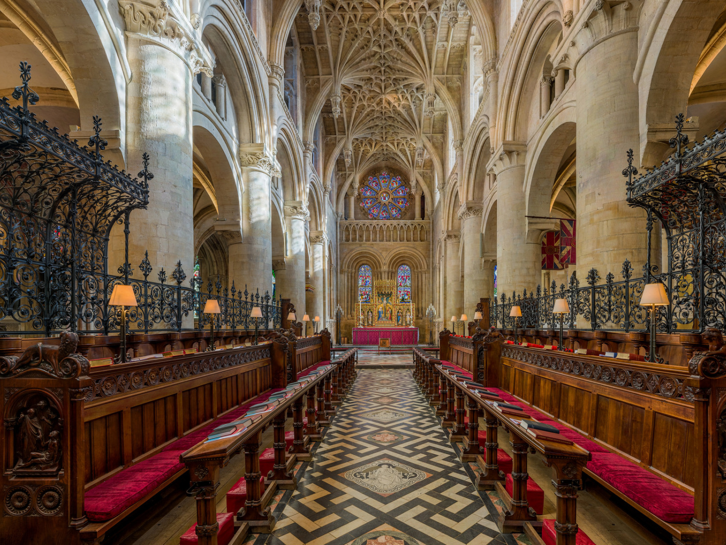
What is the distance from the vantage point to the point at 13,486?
2.27 metres

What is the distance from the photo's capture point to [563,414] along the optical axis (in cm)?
415

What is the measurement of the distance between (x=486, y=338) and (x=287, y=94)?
14.9m

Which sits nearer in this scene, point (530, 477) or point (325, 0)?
point (530, 477)

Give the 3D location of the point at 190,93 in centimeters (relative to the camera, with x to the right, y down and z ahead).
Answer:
(-316, -331, 746)

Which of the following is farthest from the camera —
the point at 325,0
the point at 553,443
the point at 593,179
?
the point at 325,0

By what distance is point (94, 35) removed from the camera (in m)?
6.03

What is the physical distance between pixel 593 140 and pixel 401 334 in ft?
55.5

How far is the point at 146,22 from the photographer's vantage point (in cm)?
679

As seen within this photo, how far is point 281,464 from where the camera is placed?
3.71 m

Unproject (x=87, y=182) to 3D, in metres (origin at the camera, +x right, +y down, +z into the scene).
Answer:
(-3.16, -1.04, 4.75)

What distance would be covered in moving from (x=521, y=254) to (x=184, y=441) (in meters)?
9.66

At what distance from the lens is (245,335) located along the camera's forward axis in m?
9.91

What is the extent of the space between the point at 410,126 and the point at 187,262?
64.6 feet

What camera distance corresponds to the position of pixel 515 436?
2654 millimetres

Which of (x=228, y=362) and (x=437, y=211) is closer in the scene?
(x=228, y=362)

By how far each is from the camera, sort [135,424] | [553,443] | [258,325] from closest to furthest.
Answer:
[553,443]
[135,424]
[258,325]

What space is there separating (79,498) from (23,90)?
3421 millimetres

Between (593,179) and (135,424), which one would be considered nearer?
(135,424)

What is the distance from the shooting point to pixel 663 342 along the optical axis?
456 cm

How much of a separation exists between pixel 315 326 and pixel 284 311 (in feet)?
17.4

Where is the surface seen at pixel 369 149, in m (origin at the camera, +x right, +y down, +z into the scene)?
(0.56, -8.64, 27.40)

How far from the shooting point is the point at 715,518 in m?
1.93
